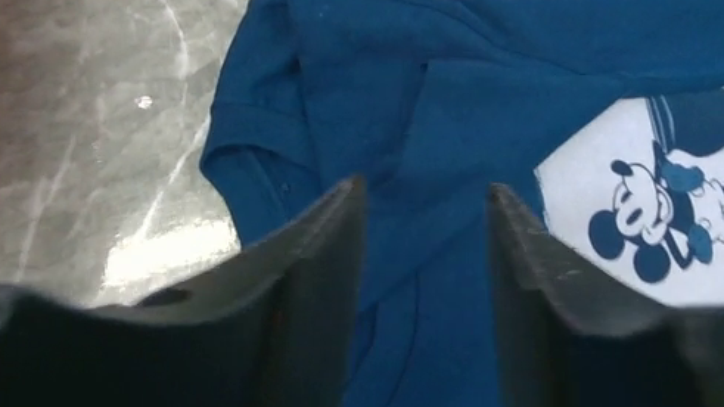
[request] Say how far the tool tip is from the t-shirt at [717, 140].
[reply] About 30.0 centimeters from the t-shirt.
